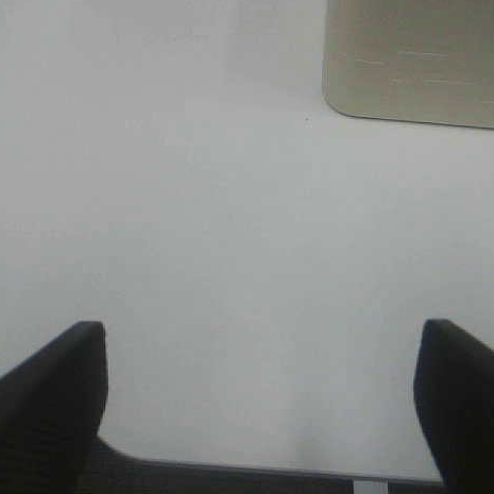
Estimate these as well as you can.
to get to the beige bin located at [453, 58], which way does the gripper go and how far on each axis 0.146m to the right, 0.043m up, 0.302m forward
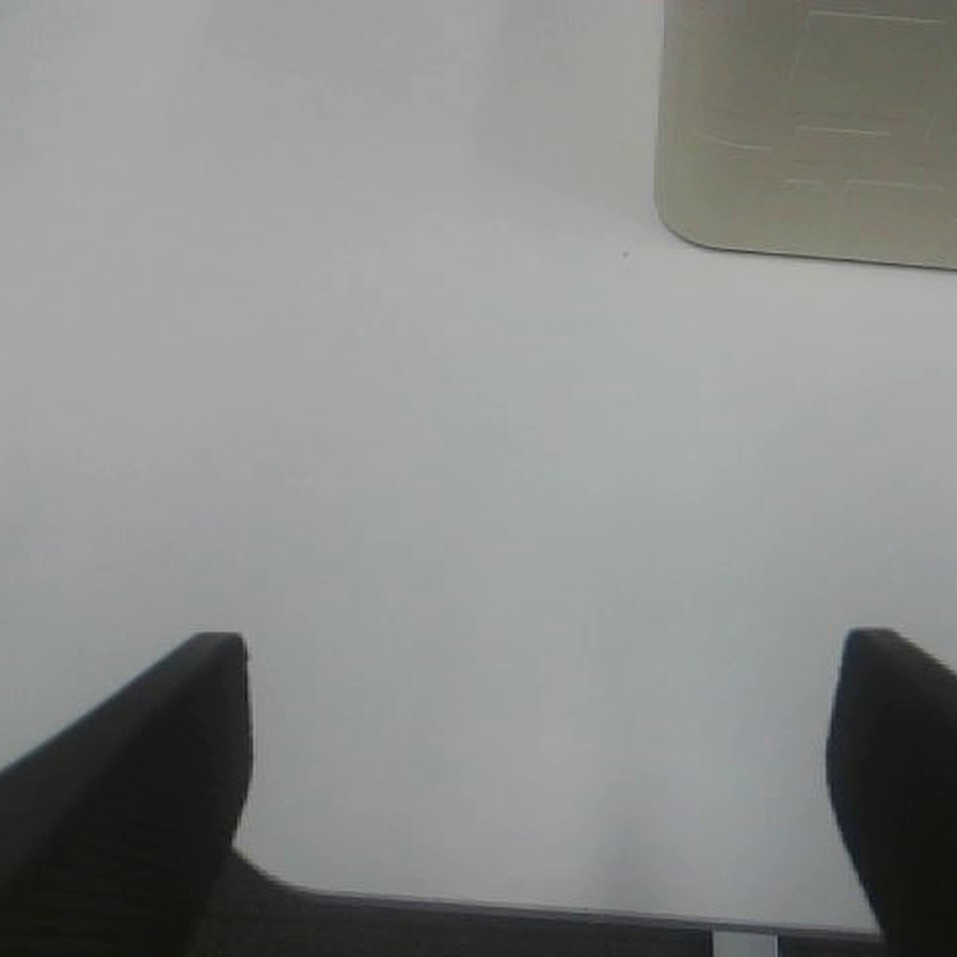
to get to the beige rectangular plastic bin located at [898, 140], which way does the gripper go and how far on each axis 0.145m to the right, 0.043m up, 0.303m forward
